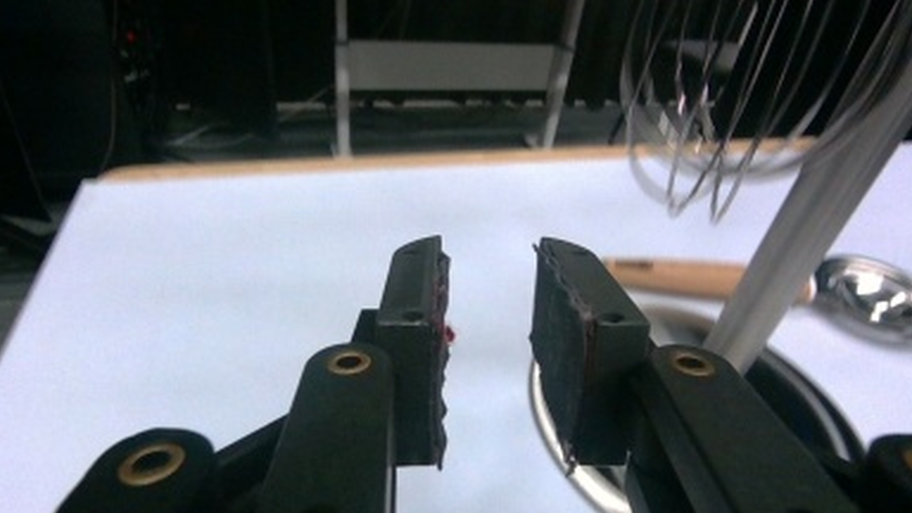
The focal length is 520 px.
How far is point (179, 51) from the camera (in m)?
1.72
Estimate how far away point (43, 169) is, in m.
1.27
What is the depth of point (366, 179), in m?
0.38
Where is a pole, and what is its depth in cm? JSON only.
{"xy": [818, 205], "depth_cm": 16.1}
